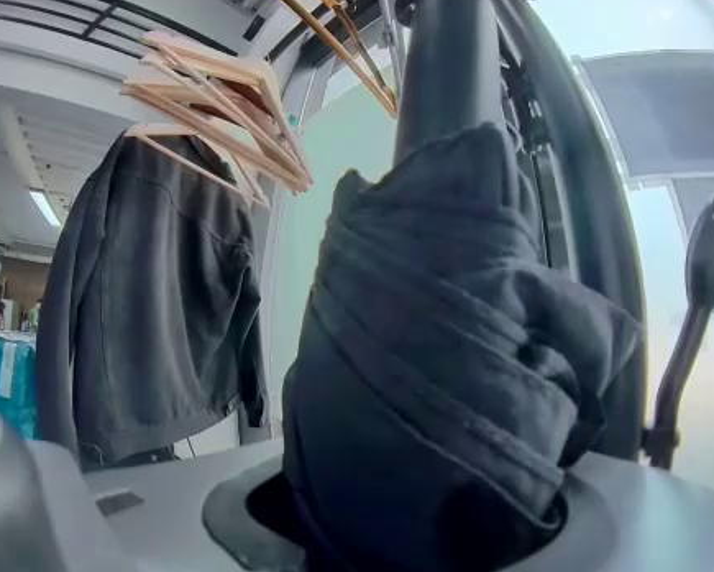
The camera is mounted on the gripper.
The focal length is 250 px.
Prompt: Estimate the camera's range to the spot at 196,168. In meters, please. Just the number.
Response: 0.501

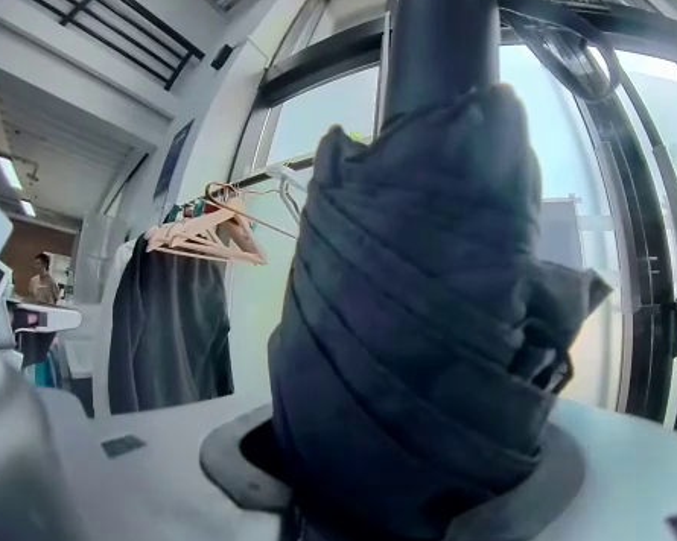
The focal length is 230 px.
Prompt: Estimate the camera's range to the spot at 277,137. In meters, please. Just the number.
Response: 1.249

